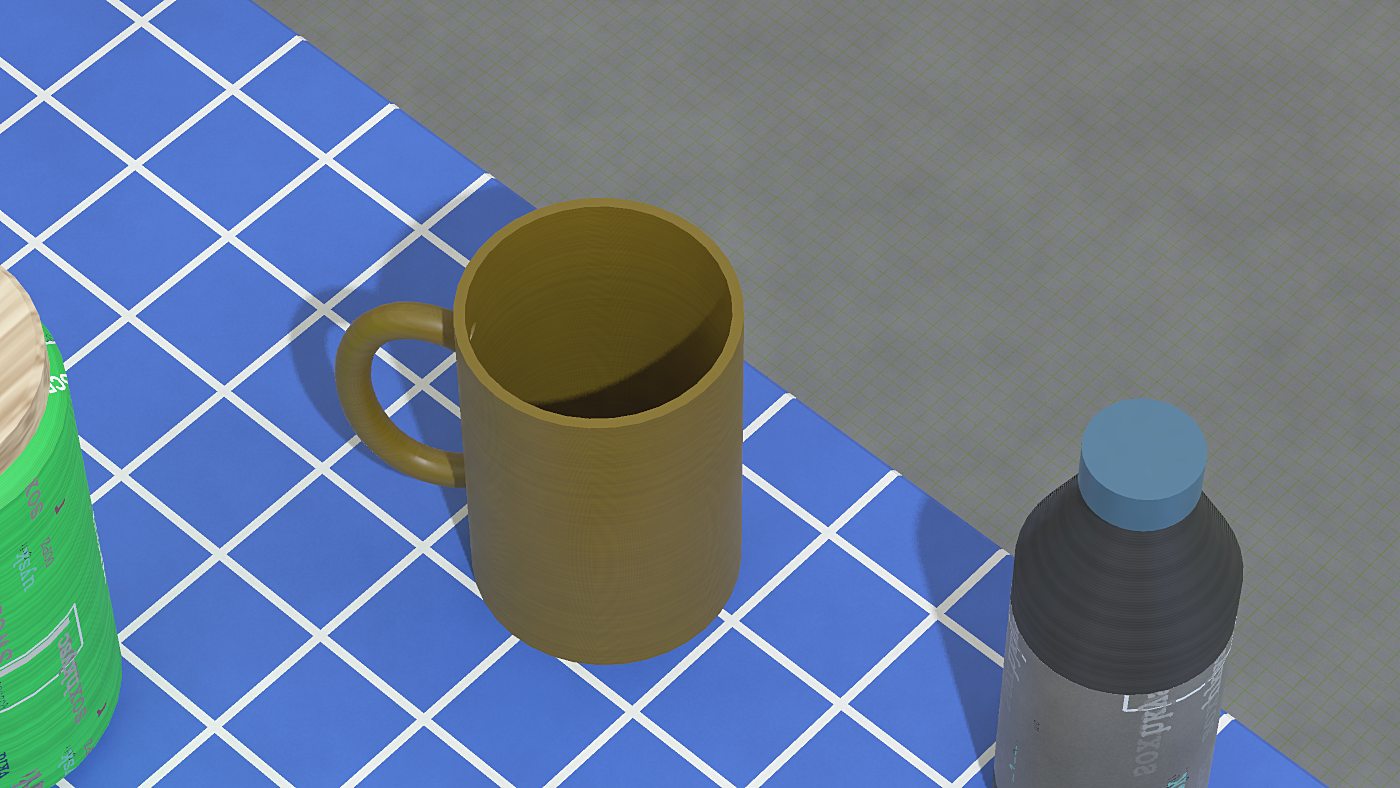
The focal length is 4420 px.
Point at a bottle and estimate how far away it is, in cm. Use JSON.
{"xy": [1120, 615], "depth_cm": 107.2}
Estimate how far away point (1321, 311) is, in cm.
245.5
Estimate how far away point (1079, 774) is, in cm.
112.4
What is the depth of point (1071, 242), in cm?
248.5
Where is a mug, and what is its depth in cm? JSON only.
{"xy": [576, 492], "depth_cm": 114.5}
